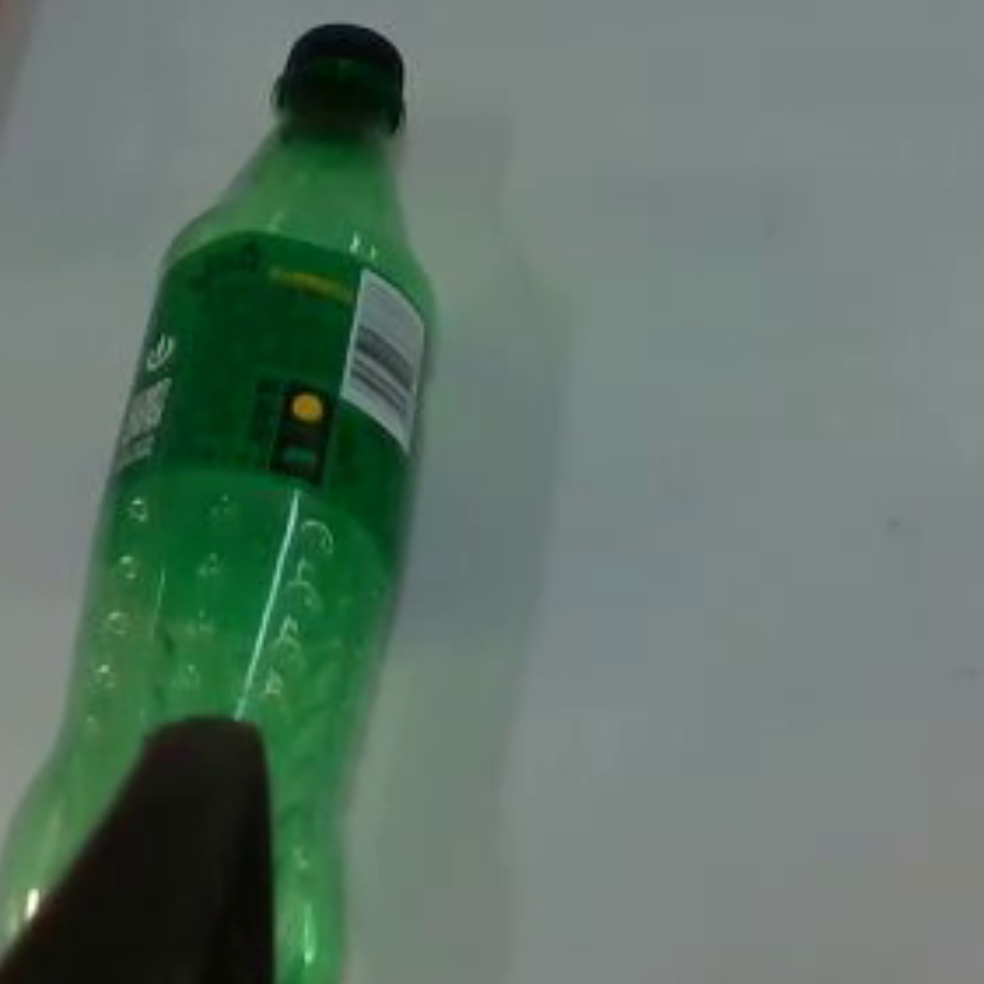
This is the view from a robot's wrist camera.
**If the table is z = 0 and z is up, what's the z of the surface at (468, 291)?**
0.000 m

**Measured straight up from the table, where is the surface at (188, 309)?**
0.057 m

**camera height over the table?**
0.391 m

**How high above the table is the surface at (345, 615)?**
0.040 m

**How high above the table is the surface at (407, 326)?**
0.045 m

